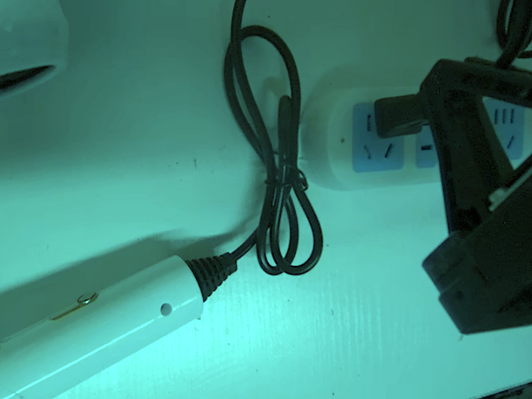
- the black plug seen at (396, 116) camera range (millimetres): 252
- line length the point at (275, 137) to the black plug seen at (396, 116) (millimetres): 62
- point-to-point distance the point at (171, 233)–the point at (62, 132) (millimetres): 75
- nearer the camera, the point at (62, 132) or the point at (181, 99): point at (62, 132)
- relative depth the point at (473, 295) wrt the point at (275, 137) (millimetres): -89
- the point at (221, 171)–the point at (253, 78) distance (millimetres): 50
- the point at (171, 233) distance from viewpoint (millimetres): 227
